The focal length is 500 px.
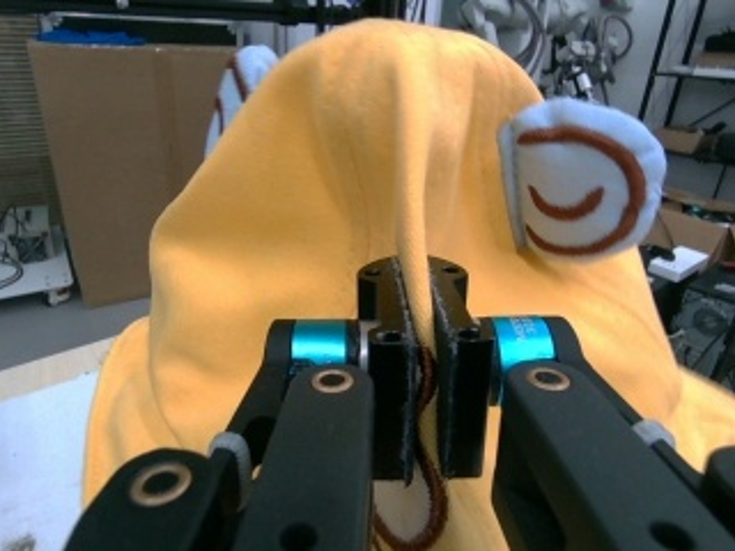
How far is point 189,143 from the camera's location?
5.849 feet

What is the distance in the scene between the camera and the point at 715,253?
213.6 centimetres

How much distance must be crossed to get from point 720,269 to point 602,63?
1731mm

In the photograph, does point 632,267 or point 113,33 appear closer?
point 632,267

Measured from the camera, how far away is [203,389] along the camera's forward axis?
15.9 cm

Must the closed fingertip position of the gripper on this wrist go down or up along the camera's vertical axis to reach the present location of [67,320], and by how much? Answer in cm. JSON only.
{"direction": "down", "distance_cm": 15.5}

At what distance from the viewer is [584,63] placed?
2770 millimetres

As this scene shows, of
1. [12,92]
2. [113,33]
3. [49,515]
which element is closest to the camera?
[49,515]

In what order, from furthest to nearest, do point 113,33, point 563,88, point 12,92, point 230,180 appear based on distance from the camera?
point 563,88 > point 12,92 > point 113,33 > point 230,180

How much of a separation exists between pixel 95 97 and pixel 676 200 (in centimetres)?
260.5

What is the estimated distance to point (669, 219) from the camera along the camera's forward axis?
7.468 feet

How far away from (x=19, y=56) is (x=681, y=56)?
325.7cm

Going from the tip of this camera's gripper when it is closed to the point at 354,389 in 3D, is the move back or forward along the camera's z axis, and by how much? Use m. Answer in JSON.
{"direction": "back", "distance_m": 0.044}

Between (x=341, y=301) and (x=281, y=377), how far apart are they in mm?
81

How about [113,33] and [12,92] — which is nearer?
[113,33]

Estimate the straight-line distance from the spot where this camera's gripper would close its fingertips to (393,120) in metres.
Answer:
0.050

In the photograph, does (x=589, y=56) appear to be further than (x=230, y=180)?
Yes

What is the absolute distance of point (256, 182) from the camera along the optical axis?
157 millimetres

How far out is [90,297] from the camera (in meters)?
1.840

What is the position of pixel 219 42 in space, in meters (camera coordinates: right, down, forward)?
(-0.565, -0.888, 1.879)

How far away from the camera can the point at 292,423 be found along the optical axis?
0.062 meters

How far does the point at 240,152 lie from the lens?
0.506 ft

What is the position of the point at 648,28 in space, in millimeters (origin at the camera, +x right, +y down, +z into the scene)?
(1623, -1426, 2895)

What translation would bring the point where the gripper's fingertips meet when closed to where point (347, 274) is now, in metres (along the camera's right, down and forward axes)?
(-0.013, -0.007, 0.049)

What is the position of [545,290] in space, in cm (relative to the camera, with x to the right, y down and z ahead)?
(5.9, 0.5, 16.7)

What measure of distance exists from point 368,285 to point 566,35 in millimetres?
3382

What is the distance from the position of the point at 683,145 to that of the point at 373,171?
306.1cm
